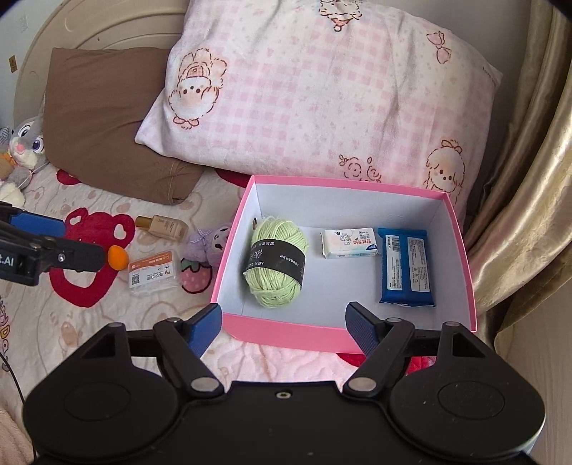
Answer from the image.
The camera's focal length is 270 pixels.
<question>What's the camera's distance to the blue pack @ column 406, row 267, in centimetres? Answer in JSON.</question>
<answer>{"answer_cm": 36}</answer>
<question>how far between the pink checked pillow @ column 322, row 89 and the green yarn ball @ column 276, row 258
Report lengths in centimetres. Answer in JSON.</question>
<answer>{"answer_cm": 29}</answer>
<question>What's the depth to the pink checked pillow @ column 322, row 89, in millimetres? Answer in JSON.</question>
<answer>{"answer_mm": 381}</answer>
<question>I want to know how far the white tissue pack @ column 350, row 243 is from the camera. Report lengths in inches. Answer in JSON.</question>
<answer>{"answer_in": 15}</answer>
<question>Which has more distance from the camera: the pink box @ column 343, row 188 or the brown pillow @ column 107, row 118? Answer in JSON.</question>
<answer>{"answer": "brown pillow"}</answer>
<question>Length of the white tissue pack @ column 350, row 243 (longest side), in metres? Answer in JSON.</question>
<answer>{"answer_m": 0.08}</answer>
